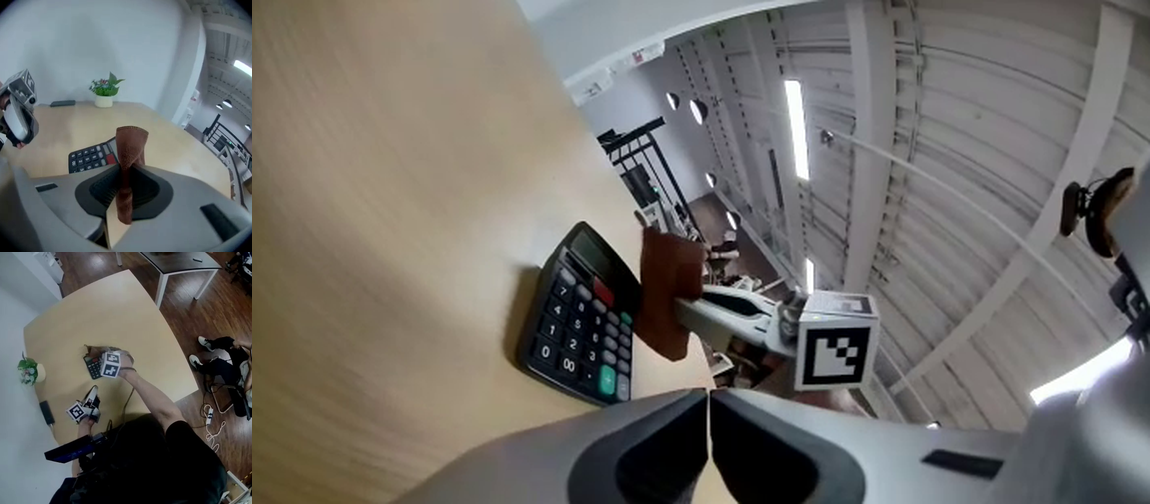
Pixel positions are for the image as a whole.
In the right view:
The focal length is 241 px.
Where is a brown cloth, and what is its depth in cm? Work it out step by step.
Position in the image: (667, 293)
Edge pixels: (641, 293), (698, 297)
Apparent span = √((698 − 641)² + (297 − 293)²) = 57 px
Physical span ≈ 6.3 cm
Depth = focal length × physical span / apparent span = 241 × 6.3 / 57 = 26.6 cm
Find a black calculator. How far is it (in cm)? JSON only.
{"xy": [581, 335], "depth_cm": 19.0}
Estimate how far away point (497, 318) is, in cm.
13.2
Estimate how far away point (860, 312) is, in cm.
17.1
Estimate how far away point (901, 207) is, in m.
2.258
